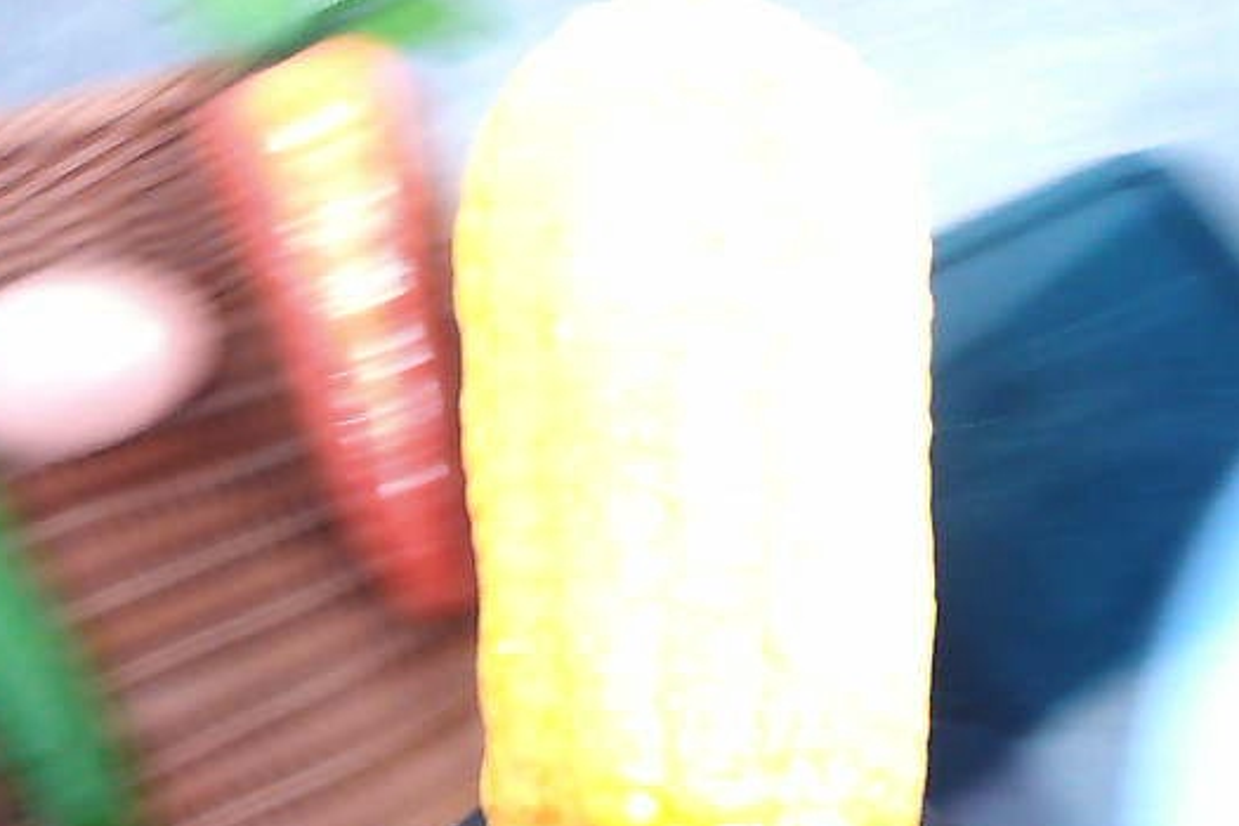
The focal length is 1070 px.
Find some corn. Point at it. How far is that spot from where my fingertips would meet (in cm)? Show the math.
Where the fingertips would meet: pixel (712, 818), depth ≈ 12.3 cm
Corn: pixel (702, 581), depth ≈ 8.7 cm
Forward = object depth − fingertip depth = 8.7 − 12.3 = -3.6 cm
Right of the fingertips ≈ -0.1 cm
Down from the fingertips ≈ -2.8 cm
Distance = √(forward² + right² + down²) = √((-3.6)² + (-0.1)² + (-2.8)²) = 4.6 cm
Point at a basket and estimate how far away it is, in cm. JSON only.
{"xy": [265, 702], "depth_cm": 28.1}
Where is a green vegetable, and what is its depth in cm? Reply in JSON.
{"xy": [29, 676], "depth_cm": 24.9}
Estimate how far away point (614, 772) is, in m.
0.088
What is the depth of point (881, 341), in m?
0.092
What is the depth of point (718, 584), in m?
0.087
